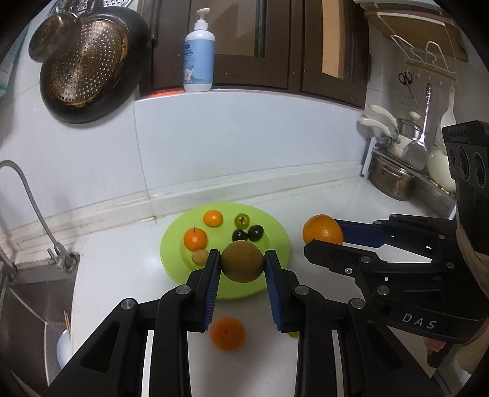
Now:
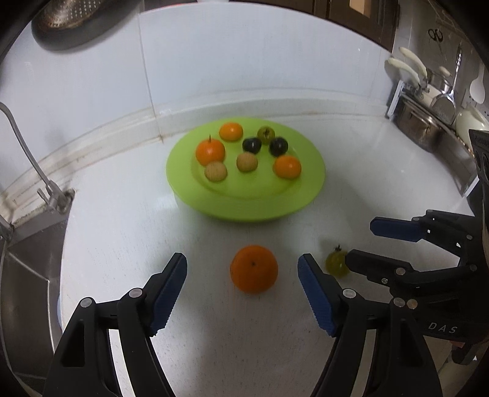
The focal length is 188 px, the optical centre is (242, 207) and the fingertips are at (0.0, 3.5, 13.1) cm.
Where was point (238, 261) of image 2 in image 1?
[215, 328]
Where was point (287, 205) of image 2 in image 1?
[259, 284]
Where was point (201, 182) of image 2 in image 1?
[188, 265]
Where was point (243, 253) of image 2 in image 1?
[219, 324]
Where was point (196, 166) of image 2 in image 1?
[184, 250]
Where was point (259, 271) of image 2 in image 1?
[230, 336]
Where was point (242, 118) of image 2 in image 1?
[223, 202]
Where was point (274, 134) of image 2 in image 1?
[249, 220]
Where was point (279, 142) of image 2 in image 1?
[256, 229]
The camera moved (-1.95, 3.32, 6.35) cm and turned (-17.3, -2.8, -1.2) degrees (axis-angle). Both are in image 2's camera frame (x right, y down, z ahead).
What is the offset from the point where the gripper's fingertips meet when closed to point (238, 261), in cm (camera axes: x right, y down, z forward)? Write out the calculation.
Same point in image 1: (215, 328)
Lens distortion: too large to triangulate
Estimated depth ~ 14.6 cm
Right of the camera = (x - centre x) * depth / focal length = (238 - 242) * 14.6 / 188 = -0.3 cm
Down from the camera = (y - centre y) * depth / focal length = (261 - 207) * 14.6 / 188 = 4.2 cm
From the fingertips = (right, down, depth) - fingertips = (-0.3, 4.2, 14.6) - (0.0, 3.5, 13.1) = (-0.3, 0.7, 1.5) cm
Between the fingers? maybe
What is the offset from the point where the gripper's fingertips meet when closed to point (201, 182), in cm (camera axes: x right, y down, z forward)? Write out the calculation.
Same point in image 1: (188, 265)
Lens distortion: too large to triangulate
Estimated depth ~ 22.7 cm
Right of the camera = (x - centre x) * depth / focal length = (201 - 242) * 22.7 / 188 = -5.0 cm
Down from the camera = (y - centre y) * depth / focal length = (182 - 207) * 22.7 / 188 = -3.0 cm
From the fingertips = (right, down, depth) - fingertips = (-5.0, -3.0, 22.7) - (0.0, 3.5, 13.1) = (-5.0, -6.5, 9.6) cm
Between the fingers? no
